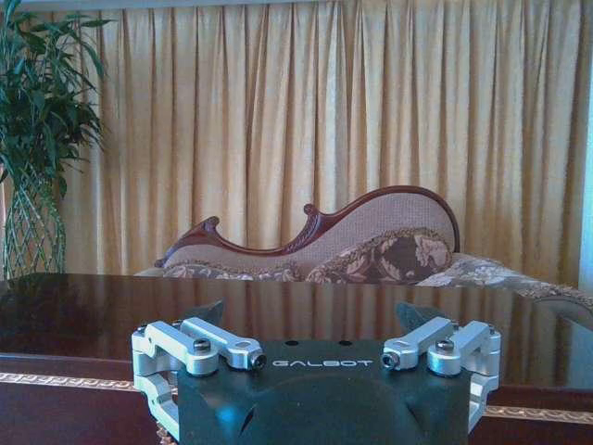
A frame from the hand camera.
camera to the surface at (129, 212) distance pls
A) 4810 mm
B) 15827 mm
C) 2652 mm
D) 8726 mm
C)
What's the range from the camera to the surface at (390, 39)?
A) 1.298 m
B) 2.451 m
B)
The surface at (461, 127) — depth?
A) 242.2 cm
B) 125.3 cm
A)
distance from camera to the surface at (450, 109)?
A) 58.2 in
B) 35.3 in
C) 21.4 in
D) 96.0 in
D)
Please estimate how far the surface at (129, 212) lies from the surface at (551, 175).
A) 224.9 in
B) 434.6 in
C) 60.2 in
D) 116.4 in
D)
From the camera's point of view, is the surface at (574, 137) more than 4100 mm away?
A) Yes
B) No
B)
